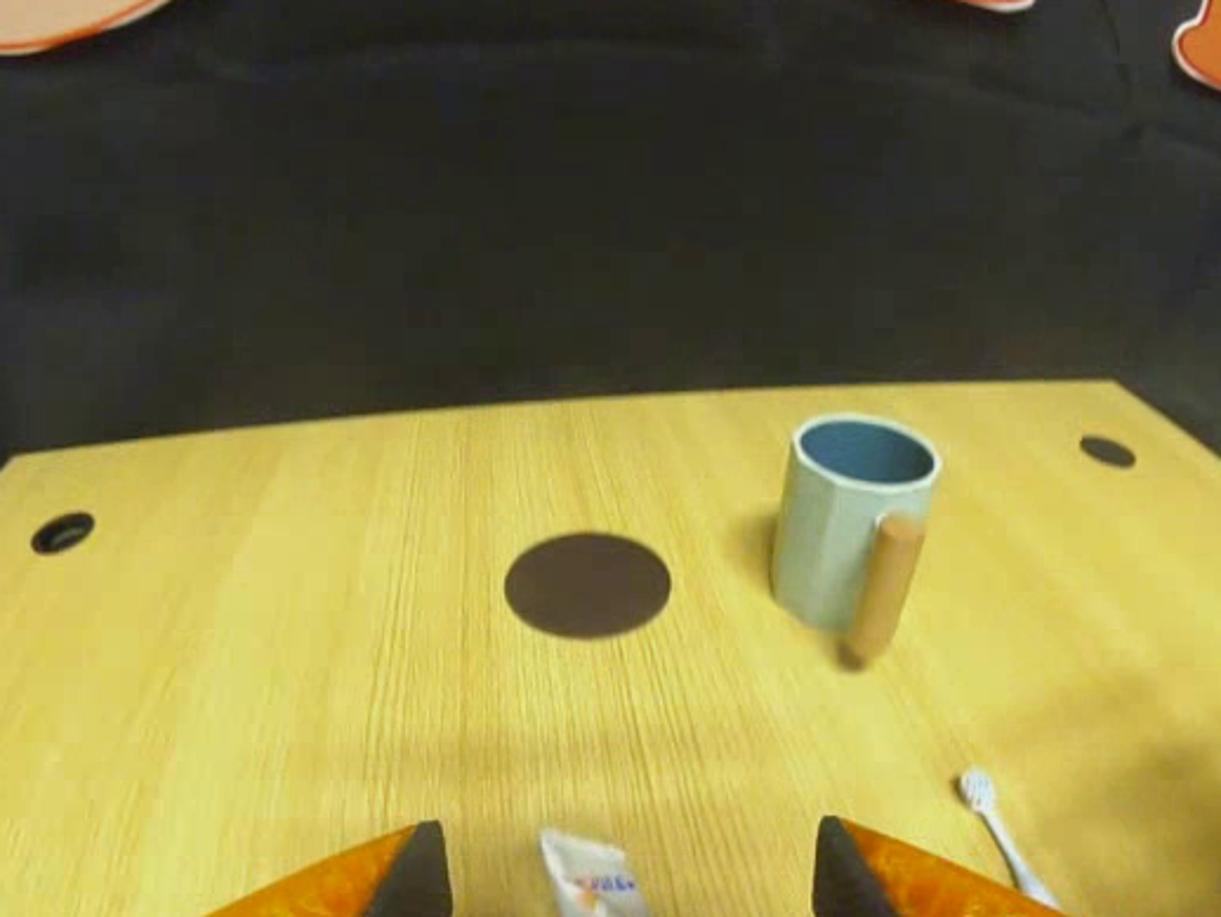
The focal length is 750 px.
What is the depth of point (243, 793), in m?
0.228
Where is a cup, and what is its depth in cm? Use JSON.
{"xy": [845, 571], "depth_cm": 29.3}
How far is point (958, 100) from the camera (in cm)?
38.1
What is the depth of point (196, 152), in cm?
33.9
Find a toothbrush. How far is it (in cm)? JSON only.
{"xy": [969, 783], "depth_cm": 23.6}
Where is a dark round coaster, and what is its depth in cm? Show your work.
Position in the image: (592, 576)
Opposite edges: (505, 585), (668, 585)
Size in the image = 668 - 505 = 163 px
Actual size ≈ 7.4 cm
Distance = focal length * actual size / size in the image = 750 * 7.4 / 163 = 34.0 cm
